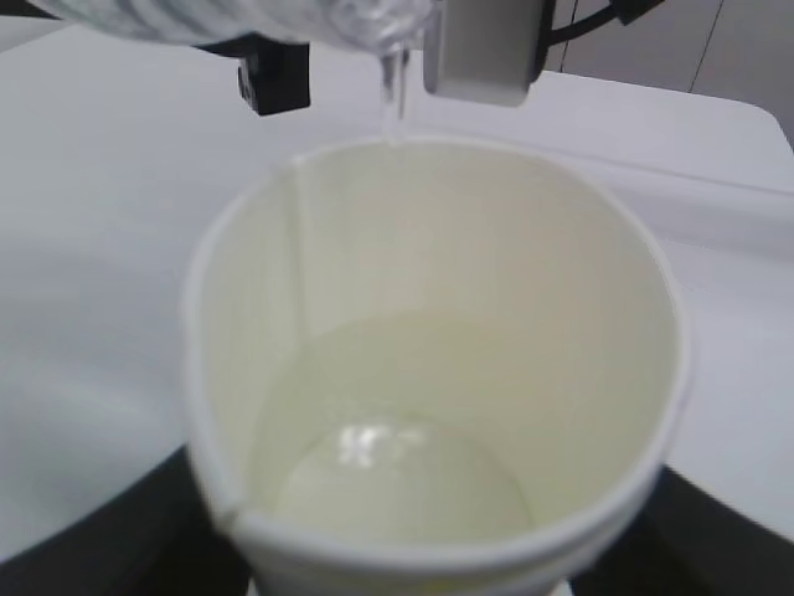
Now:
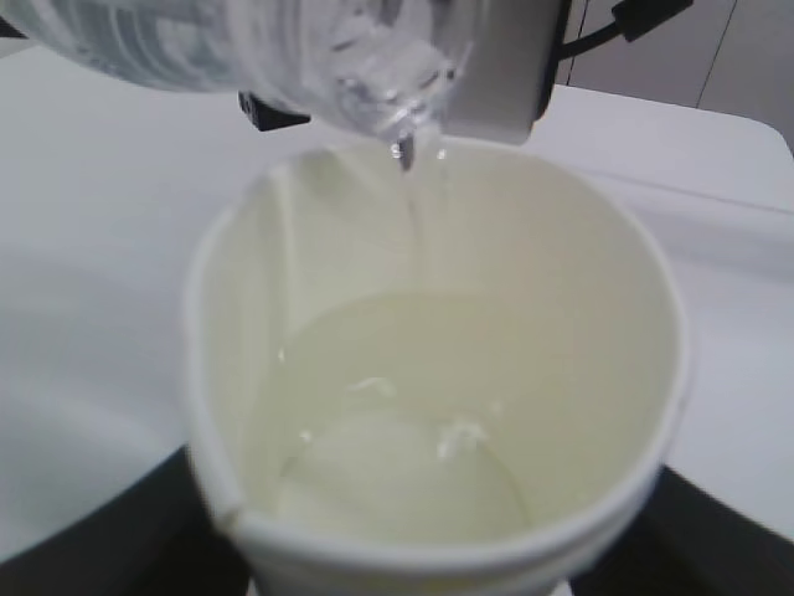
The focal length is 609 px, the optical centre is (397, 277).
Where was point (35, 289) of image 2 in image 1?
[33, 289]
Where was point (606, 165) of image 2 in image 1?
[600, 151]
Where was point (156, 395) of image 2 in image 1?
[157, 391]
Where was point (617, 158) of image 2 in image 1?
[611, 144]
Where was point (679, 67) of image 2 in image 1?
[672, 52]
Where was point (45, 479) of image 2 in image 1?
[48, 477]
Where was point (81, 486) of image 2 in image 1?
[84, 482]
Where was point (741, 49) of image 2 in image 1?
[734, 32]
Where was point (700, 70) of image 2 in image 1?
[693, 54]
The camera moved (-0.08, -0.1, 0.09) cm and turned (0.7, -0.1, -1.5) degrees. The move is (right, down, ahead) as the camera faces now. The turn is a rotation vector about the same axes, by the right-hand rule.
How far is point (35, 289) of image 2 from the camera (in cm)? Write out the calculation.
Match in image 1: (33, 289)
Lens distortion: small
Without the rotation = (33, 289) rotated by (-0.7, 0.1, 1.5) degrees = (34, 287)
Disparity in y = 287 - 289 = -2 px, too small to triangulate
Depth ~ 25.8 cm
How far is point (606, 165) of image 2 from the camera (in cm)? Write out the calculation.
Match in image 1: (600, 151)
Lens distortion: small
Without the rotation = (600, 151) rotated by (-0.7, 0.1, 1.5) degrees = (604, 164)
Disparity in x = 604 - 606 = -2 px, too small to triangulate
Depth ~ 38.3 cm
